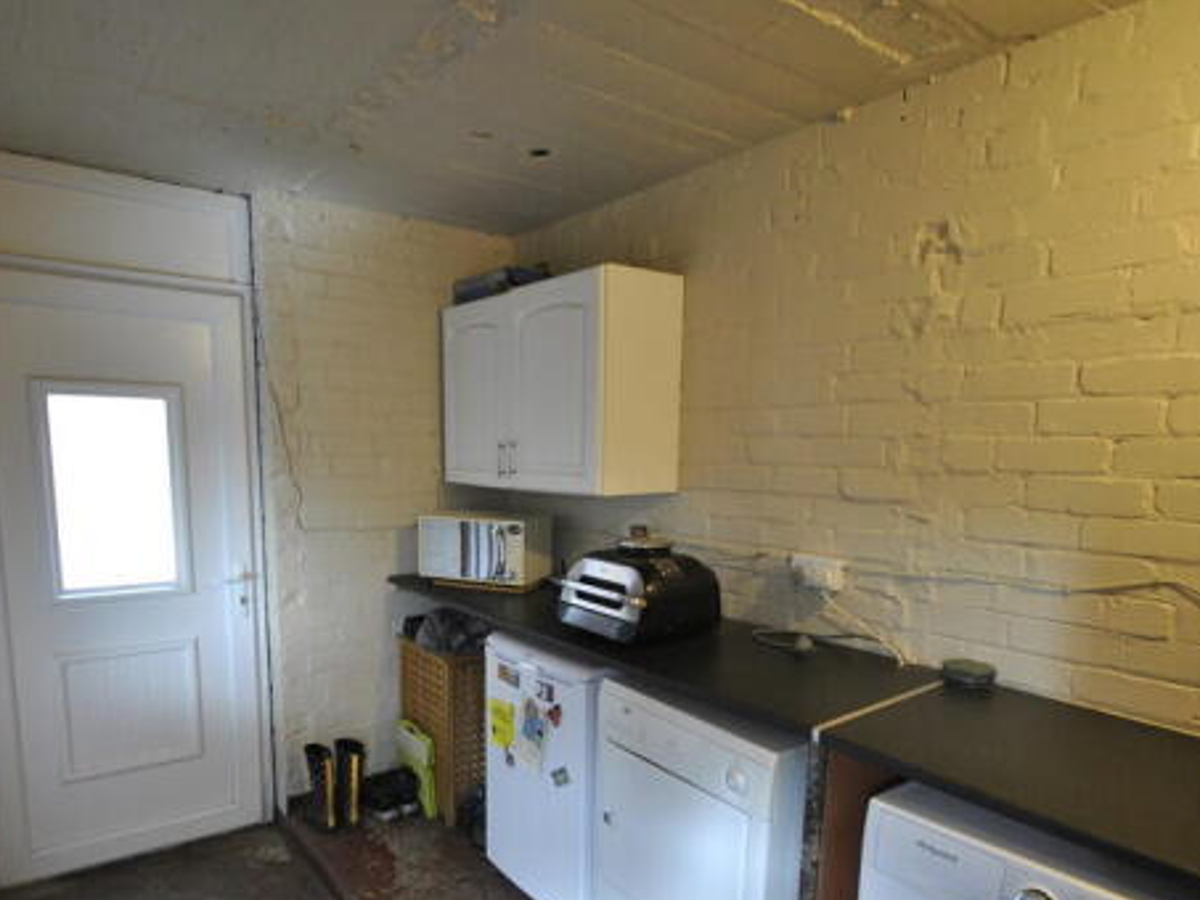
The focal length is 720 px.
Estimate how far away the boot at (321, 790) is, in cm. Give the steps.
Edge pixels: (316, 741), (332, 828)
True span ≈ 34.5 cm
Span in the image = sqrt((332 - 316)^2 + (828 - 741)^2) = 88 px
Distance = focal length * true span / span in the image = 720 * 34.5 / 88 = 282.3 cm
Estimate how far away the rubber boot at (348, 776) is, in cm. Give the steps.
Edge pixels: (350, 737), (353, 825)
True span ≈ 35.3 cm
Span in the image = sqrt((353 - 350)^2 + (825 - 737)^2) = 88 px
Distance = focal length * true span / span in the image = 720 * 35.3 / 88 = 288.8 cm
